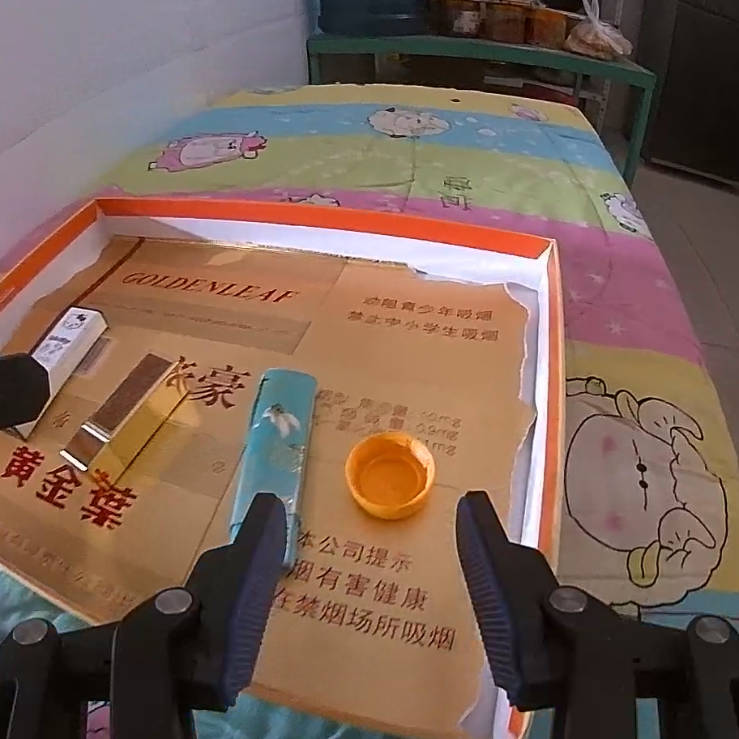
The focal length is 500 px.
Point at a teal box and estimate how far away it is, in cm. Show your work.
Pixel: (274, 455)
Edge pixels: (240, 463), (303, 470)
Span in the image = sqrt((303 - 240)^2 + (470 - 463)^2) = 63 px
Actual span ≈ 2.3 cm
Depth = focal length * actual span / span in the image = 500 * 2.3 / 63 = 18.3 cm
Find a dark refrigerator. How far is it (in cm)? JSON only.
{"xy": [724, 100], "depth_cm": 146.2}
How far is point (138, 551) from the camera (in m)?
0.158
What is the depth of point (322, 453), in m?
0.186
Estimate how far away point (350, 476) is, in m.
0.169
